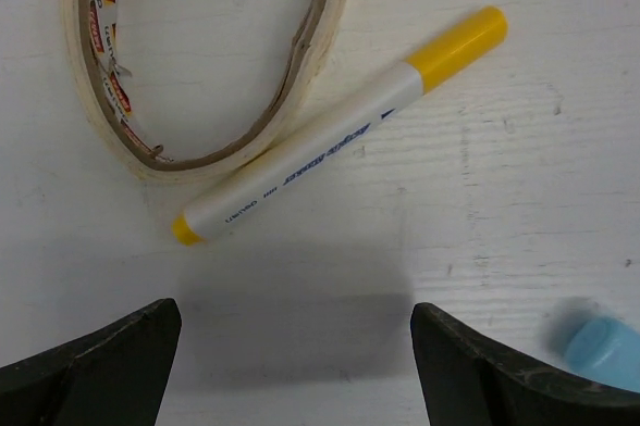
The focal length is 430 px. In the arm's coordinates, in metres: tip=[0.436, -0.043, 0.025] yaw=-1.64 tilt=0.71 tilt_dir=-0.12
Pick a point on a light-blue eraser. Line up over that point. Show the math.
Light-blue eraser: at (616, 352)
Where the gripper would land: (293, 306)
Gap right in the picture ≈ 0.110 m
Gap up in the picture ≈ -0.013 m
Picture right, in the arm's axes = (cos(yaw), sin(yaw)) = (cos(-1.64), sin(-1.64)) = (-0.069, -0.998)
Picture up, in the arm's axes = (-sin(yaw), cos(yaw)) = (0.998, -0.069)
Move = gap right × picture right + gap up × picture up = 0.110 × (-0.069, -0.998) + (-0.013) × (0.998, -0.069) = (-0.021, -0.109) m
New position = tip + move = (0.436, -0.043) + (-0.021, -0.109) = (0.415, -0.152) m
Length of the move = √((-0.021)² + (-0.109)²) = 0.111 m
Lined up before moving (within 0.02 m)? 0.111 ≥ 0.02, so no
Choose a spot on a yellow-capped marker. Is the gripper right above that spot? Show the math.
Yellow-capped marker: at (339, 124)
Where the gripper would land: (293, 306)
Gap right in the picture ≈ 0.015 m
Gap up in the picture ≈ 0.062 m
Picture right, in the arm's axes = (cos(yaw), sin(yaw)) = (cos(-1.64), sin(-1.64)) = (-0.069, -0.998)
Picture up, in the arm's axes = (-sin(yaw), cos(yaw)) = (0.998, -0.069)
Move = gap right × picture right + gap up × picture up = 0.015 × (-0.069, -0.998) + 0.062 × (0.998, -0.069) = (0.061, -0.019) m
New position = tip + move = (0.436, -0.043) + (0.061, -0.019) = (0.497, -0.062) m
Length of the move = √(0.061² + (-0.019)²) = 0.064 m
Lined up (within 0.02 m)? 0.064 ≥ 0.02, so no
